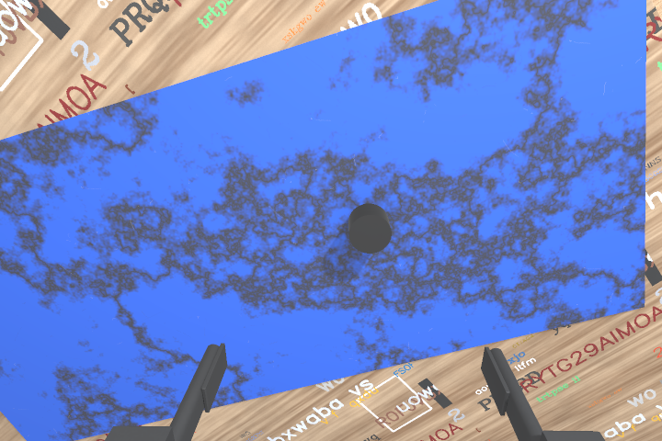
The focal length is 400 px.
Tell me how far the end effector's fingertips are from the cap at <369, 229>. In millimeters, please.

190

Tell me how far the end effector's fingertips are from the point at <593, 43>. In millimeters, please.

296

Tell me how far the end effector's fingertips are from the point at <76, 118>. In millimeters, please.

301

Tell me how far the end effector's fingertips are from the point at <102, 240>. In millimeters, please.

307

